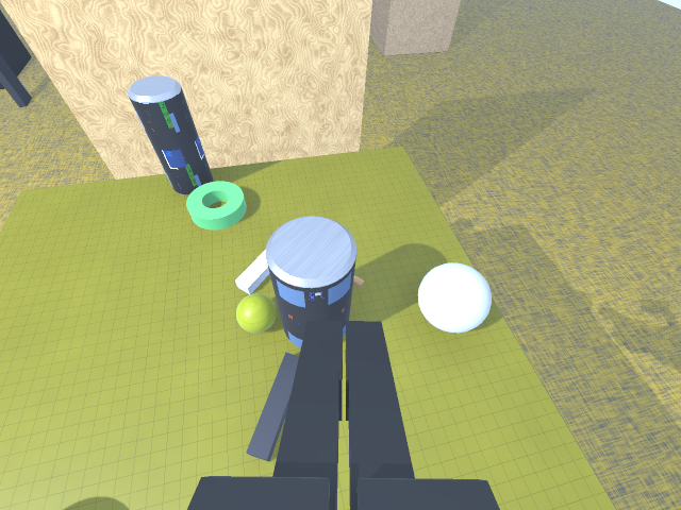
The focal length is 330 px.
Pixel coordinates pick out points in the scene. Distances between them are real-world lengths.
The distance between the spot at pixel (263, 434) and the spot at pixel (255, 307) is 4.0 inches.
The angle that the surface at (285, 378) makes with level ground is 0°.
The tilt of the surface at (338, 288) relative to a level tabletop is 90°.
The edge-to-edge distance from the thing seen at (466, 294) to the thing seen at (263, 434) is 4.7 inches.
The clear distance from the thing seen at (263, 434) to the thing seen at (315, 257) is 0.4 inches.
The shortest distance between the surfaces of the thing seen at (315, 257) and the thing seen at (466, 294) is 2.6 inches.
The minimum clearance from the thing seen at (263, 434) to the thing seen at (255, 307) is 1.2 inches.
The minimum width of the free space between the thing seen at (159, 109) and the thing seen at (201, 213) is 0.2 inches.
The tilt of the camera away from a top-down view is 37°.
